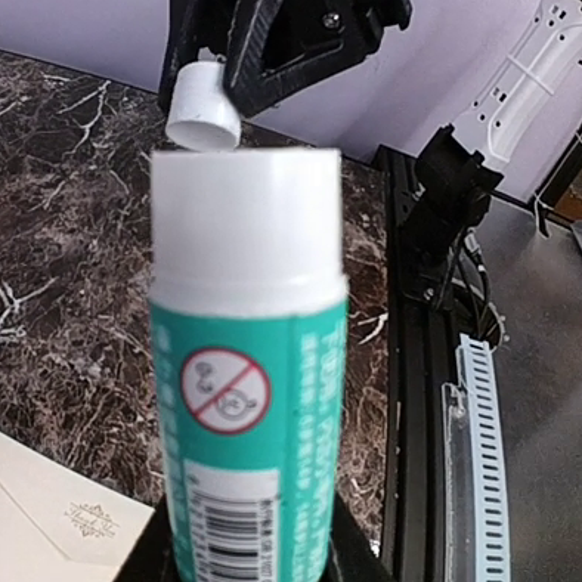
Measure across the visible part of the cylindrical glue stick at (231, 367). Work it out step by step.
True size ~ 2.1 cm
Endpoints: (155, 367), (343, 367)
Size in the image = 343 - 155 = 188 px
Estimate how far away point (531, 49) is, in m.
0.410
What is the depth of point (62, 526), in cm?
27.8
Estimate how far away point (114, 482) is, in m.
0.314
